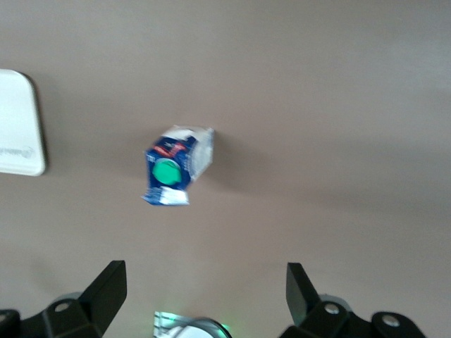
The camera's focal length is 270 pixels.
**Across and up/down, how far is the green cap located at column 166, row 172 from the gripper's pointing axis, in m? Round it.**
0.07 metres to the left, 0.03 metres up.

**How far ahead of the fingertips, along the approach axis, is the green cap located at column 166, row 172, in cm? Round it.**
20 centimetres.

